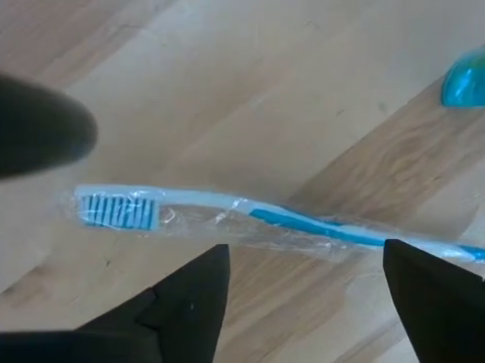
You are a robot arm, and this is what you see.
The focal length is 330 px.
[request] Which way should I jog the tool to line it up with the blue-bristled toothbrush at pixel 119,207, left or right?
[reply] Left
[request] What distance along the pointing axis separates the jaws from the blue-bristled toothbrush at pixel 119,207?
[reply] 1.8 centimetres
